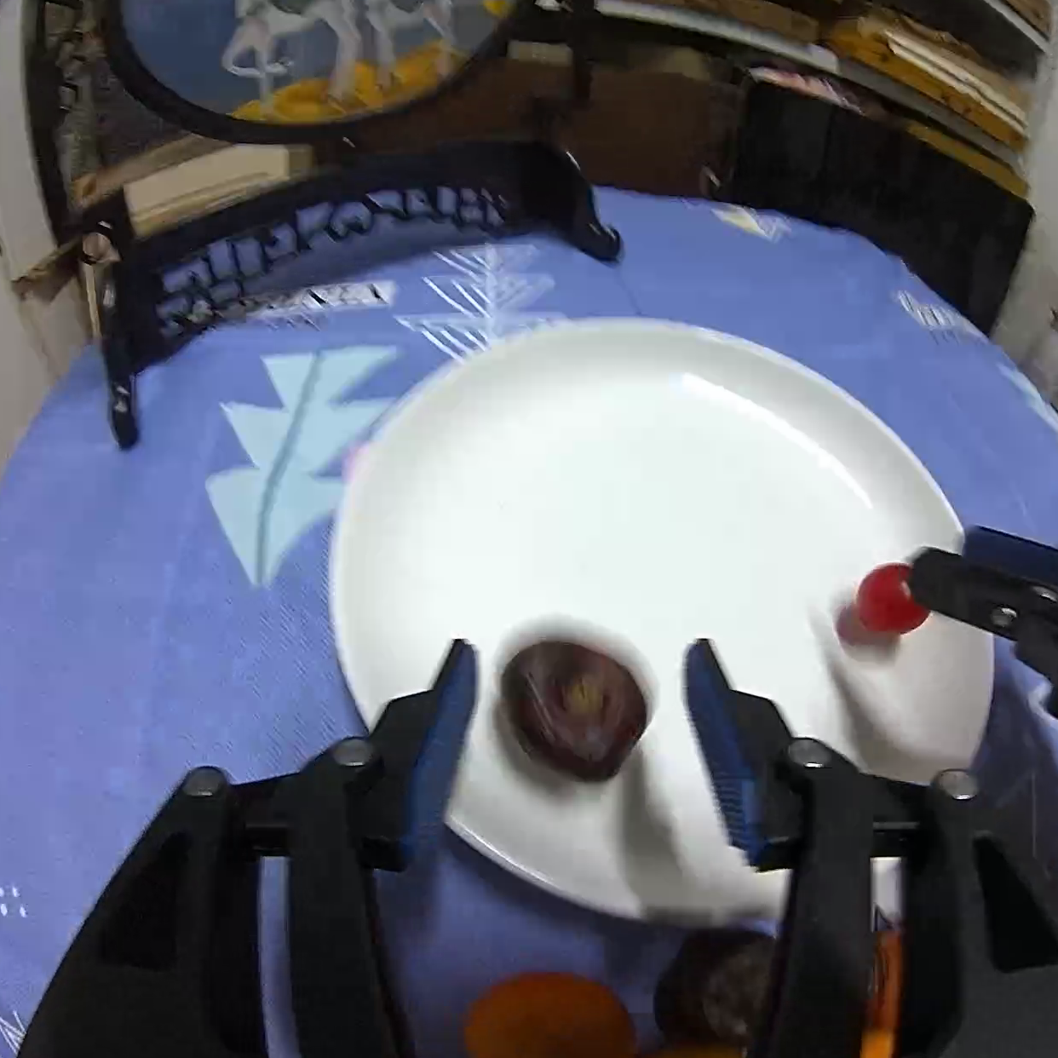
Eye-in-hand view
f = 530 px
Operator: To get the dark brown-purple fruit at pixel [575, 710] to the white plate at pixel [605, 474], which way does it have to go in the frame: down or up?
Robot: up
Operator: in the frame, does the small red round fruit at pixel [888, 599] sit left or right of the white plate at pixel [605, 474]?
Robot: right
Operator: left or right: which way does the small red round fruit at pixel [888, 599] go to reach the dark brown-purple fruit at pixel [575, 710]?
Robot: left
